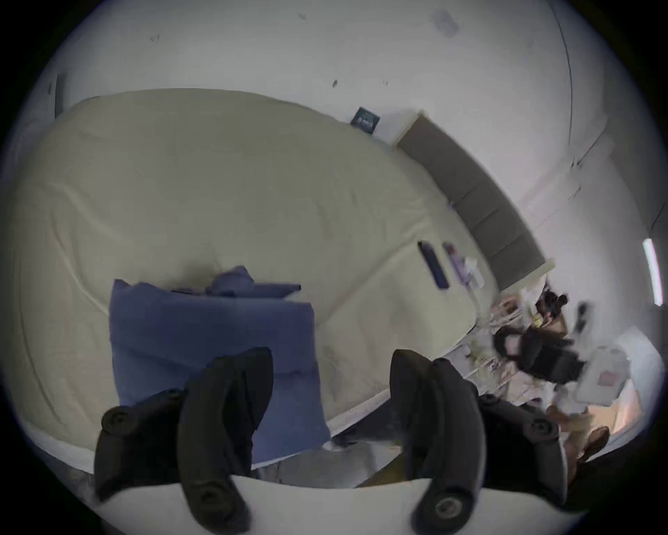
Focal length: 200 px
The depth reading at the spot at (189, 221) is 219 mm.
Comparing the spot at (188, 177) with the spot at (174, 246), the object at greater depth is the spot at (188, 177).
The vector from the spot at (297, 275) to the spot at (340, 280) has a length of 72 mm.
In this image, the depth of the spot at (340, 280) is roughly 311 mm.
